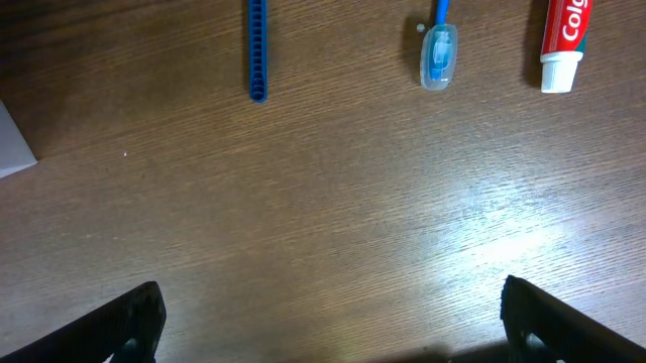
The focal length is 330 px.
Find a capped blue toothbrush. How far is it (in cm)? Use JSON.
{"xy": [438, 50], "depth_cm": 19.9}
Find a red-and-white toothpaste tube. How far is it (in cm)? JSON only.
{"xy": [562, 40], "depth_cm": 20.1}
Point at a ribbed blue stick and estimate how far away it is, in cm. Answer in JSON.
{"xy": [256, 50], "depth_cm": 21.1}
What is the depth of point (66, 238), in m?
0.25
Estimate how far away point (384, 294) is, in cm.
25.8
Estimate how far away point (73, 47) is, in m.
0.22
